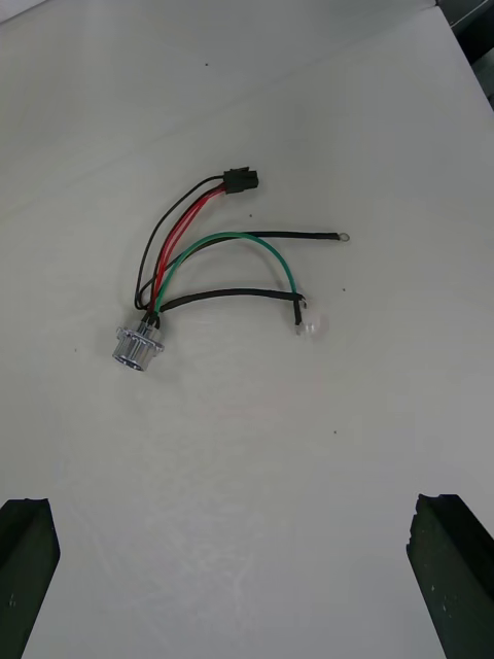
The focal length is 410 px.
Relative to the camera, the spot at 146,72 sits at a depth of 305mm.
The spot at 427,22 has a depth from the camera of 309mm.
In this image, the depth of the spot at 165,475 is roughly 299mm.
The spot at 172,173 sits 304mm from the camera.
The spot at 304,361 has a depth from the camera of 302mm.
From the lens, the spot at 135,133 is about 304mm away.
